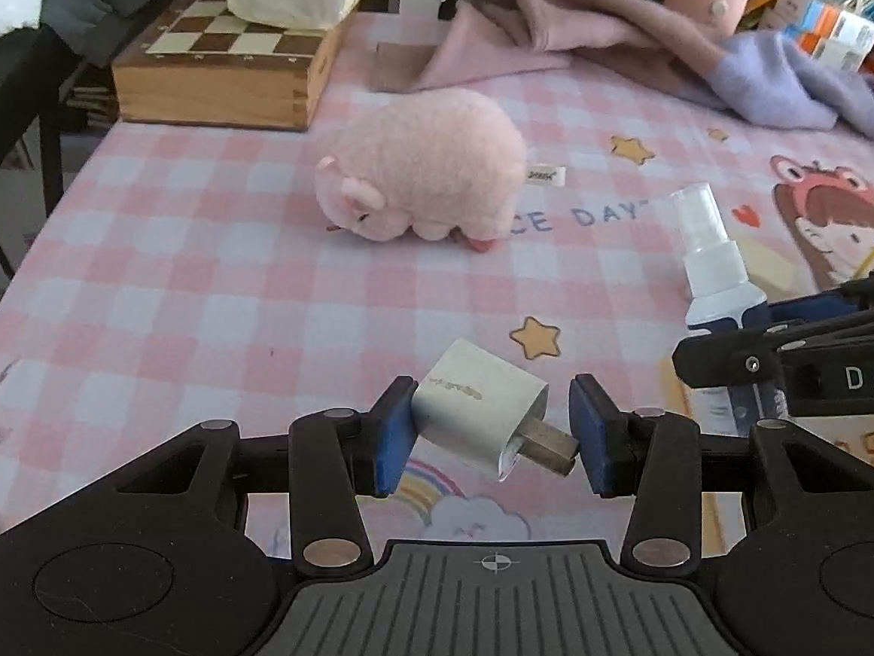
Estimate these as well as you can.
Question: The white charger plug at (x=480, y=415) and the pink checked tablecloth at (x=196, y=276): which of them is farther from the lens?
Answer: I'd go with the pink checked tablecloth.

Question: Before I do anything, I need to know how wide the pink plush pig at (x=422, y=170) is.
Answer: I'd say 2.9 inches.

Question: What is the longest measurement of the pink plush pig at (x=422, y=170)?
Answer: Estimated 4.1 inches.

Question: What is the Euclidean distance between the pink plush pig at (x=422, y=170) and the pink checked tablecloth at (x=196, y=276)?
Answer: Estimated: 5.0 inches.

